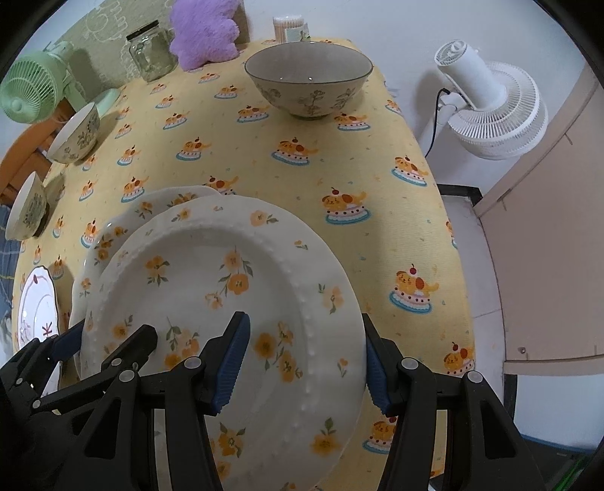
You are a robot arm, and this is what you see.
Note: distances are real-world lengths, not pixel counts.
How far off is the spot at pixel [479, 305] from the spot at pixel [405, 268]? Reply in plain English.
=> Roughly 1032 mm in a straight line.
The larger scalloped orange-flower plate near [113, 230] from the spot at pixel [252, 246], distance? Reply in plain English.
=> 141 mm or so.
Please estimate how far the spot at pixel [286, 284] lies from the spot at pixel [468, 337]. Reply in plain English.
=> About 163 mm, straight-line.
